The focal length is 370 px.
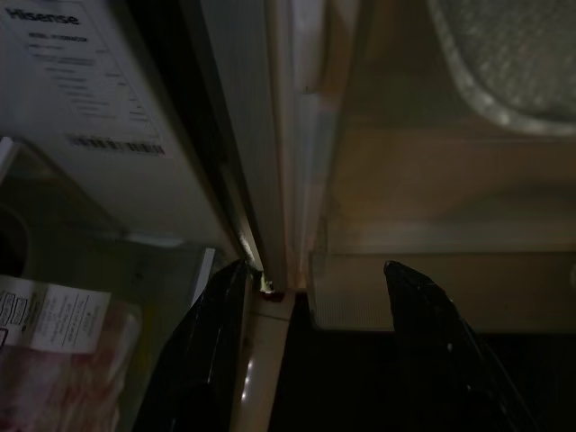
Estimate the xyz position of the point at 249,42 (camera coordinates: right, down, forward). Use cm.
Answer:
(-1.7, -7.0, 14.9)

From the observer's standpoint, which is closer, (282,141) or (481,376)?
(481,376)

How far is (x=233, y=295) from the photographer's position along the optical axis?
9.1 centimetres

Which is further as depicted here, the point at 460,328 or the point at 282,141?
the point at 282,141

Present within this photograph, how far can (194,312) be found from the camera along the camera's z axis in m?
0.08

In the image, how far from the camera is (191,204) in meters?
0.33

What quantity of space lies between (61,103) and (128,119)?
0.04m

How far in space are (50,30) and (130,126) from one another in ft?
0.22

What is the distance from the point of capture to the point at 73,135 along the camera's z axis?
234 millimetres

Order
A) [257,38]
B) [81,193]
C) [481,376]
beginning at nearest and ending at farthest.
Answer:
[481,376] < [257,38] < [81,193]

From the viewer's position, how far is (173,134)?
0.739 ft

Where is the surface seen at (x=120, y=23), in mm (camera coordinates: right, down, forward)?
(-72, -81, 154)

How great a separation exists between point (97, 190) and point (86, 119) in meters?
0.11

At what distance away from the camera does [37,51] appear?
0.17 m

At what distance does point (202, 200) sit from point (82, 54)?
159 millimetres

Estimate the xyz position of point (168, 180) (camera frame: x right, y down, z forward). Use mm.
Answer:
(-94, -27, 282)

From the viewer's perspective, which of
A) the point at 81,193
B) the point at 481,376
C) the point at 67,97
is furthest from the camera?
the point at 81,193

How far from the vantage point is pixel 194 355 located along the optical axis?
7.1 centimetres

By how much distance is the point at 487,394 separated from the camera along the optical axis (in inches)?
2.51

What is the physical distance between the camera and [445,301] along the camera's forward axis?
0.277 feet

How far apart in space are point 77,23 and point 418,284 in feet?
0.56

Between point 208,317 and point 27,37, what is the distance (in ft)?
0.54

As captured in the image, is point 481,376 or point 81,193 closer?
point 481,376
